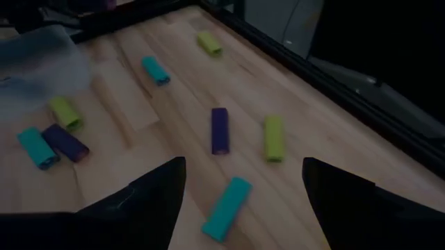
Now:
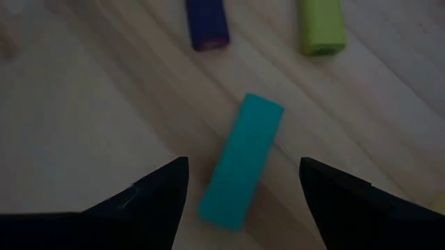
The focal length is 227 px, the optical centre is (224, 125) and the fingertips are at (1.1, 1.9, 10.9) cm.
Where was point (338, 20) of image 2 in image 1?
[280, 146]
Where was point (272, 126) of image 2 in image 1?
[244, 192]
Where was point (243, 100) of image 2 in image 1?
[232, 180]
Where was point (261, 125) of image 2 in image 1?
[239, 191]
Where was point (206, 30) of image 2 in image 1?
[218, 144]
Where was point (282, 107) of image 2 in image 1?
[251, 184]
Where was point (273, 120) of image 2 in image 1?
[245, 189]
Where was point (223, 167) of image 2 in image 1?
[217, 208]
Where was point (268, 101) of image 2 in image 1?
[243, 180]
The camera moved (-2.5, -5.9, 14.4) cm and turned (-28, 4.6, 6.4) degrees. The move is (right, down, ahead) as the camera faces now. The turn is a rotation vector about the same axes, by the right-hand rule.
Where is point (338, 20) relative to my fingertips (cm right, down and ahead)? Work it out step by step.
In image 1: (280, 146)
Lens distortion: small
Corrected for the turn = (280, 146) rotated by (28, -4.6, -6.4) degrees = (260, 25)
Disparity in x = 260 - 338 = -78 px
Pixels from centre = 260 - 224 = 36 px
Depth = (focal length · move right - pixels from centre · move ahead) / disparity = (227 · (-2.5) - 36 · 14.4) / (-78) = (-567.5 - 518.4) / (-78) = -1085.9 / (-78) = 13.9 cm
Right of the camera = (x - centre x) · depth / focal length = (338 - 224) · 13.9 / 227 = 7.0 cm
Down from the camera = (y - centre y) · depth / focal length = (20 - 125) · 13.9 / 227 = -6.4 cm
From the fingertips = (right, down, depth) - fingertips = (7.0, -6.4, 13.9) - (1.1, 1.9, 10.9) = (5.9, -8.3, 3.0) cm
Between the fingers? no
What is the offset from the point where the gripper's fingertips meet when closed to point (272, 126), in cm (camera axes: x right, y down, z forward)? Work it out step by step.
In image 1: (244, 192)
Lens distortion: small
Corrected for the turn = (244, 192) rotated by (28, -4.6, -6.4) degrees = (226, 77)
Disparity in y = 77 - 126 = -49 px
Pixels from centre = 77 - 125 = -48 px
Depth = (focal length · move down - pixels from centre · move ahead) / disparity = (227 · (-5.9) - (-48) · 14.4) / (-49) = (-1339.3 - (-691.2)) / (-49) = -648.1 / (-49) = 13.2 cm
Right of the camera = (x - centre x) · depth / focal length = (272 - 224) · 13.2 / 227 = 2.8 cm
Down from the camera = (y - centre y) · depth / focal length = (126 - 125) · 13.2 / 227 = 0.1 cm
From the fingertips = (right, down, depth) - fingertips = (2.8, 0.1, 13.2) - (1.1, 1.9, 10.9) = (1.7, -1.8, 2.3) cm
Between the fingers? no
